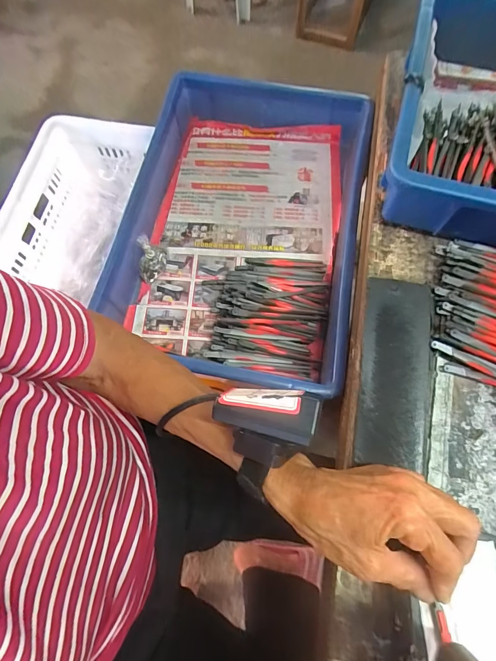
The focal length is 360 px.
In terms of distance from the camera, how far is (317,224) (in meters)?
0.499

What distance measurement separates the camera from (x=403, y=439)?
294 mm

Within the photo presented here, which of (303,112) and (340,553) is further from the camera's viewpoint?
(303,112)

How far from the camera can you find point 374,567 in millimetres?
209

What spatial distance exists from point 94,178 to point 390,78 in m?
0.471

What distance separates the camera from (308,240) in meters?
0.494

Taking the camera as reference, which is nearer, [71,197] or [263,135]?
[263,135]

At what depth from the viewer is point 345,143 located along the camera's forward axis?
1.709ft

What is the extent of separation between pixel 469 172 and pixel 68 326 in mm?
378

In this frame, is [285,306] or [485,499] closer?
[485,499]

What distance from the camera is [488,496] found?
0.290 metres

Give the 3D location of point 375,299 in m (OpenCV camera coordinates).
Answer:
(0.121, -0.030, 0.340)

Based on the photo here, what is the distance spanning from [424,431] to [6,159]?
1411mm

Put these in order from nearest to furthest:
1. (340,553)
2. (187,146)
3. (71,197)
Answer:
(340,553) → (187,146) → (71,197)

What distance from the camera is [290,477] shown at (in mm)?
240

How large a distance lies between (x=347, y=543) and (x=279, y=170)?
1.575ft

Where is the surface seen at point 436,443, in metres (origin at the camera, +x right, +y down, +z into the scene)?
(0.160, 0.096, 0.303)

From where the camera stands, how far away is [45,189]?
0.586 metres

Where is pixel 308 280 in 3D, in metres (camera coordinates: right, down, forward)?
(0.077, -0.064, 0.458)

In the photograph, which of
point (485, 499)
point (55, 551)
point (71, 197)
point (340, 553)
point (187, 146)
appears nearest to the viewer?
point (340, 553)

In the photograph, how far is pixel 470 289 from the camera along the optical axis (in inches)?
13.20

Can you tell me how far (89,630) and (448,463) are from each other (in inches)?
12.08

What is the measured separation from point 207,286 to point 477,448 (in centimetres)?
33.8
